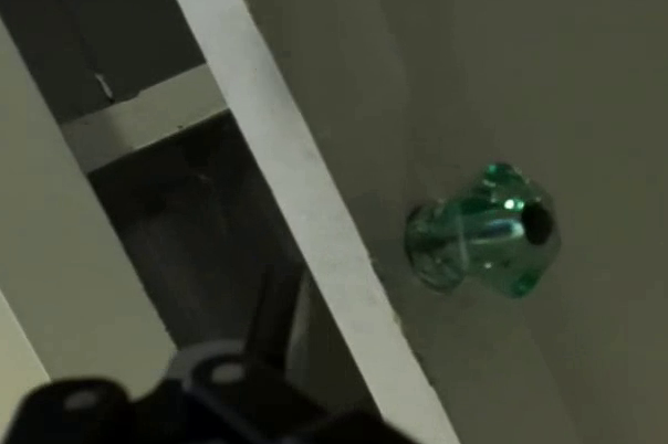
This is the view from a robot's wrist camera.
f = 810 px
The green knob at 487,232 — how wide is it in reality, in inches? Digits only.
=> 1.3
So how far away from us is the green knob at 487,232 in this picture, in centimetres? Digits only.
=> 17.1
